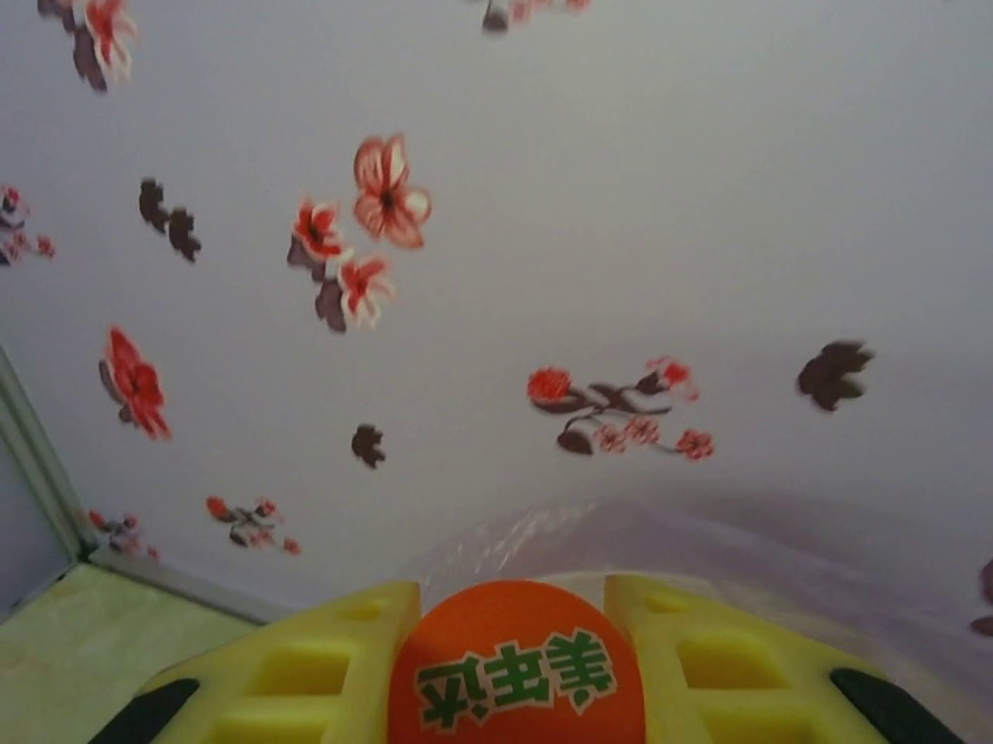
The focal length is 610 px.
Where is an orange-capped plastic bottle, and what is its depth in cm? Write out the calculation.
Pixel: (515, 682)
Edges: (396, 662), (636, 662)
Apparent span = 636 − 396 = 240 px
Real span ≈ 2.8 cm
Depth = focal length × real span ÷ apparent span = 610 × 2.8 ÷ 240 = 7.1 cm
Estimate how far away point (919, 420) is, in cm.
31.3
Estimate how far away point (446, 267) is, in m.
0.385
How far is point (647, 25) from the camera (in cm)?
28.3
